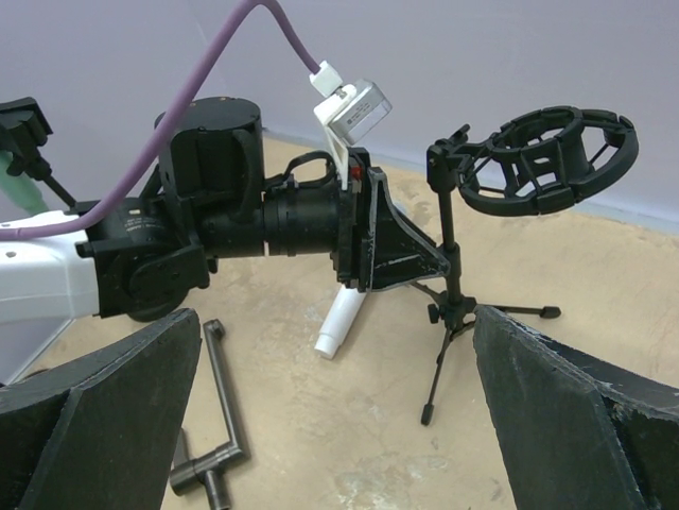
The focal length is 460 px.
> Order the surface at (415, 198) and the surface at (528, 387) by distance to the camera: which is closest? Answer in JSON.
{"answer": "surface at (528, 387)"}
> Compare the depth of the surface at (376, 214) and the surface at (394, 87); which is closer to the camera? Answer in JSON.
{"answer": "surface at (376, 214)"}
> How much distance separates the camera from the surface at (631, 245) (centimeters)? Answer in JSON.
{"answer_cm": 55.3}
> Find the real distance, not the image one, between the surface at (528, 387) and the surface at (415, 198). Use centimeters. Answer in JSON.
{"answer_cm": 59.7}
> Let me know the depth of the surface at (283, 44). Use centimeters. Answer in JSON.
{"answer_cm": 72.4}
